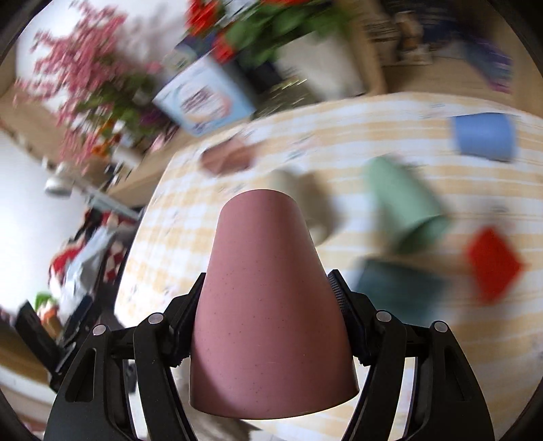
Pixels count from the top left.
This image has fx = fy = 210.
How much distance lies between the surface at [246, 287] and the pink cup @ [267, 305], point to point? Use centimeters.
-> 1.2 centimeters
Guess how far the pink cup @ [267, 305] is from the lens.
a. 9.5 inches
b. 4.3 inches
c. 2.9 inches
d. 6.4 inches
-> c.
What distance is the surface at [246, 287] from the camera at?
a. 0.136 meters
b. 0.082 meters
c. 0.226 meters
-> b.
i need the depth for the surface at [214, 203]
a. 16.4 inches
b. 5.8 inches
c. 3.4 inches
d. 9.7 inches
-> a.
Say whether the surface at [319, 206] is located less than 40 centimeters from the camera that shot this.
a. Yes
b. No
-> a.
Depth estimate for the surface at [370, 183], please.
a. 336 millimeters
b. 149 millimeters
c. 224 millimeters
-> c.
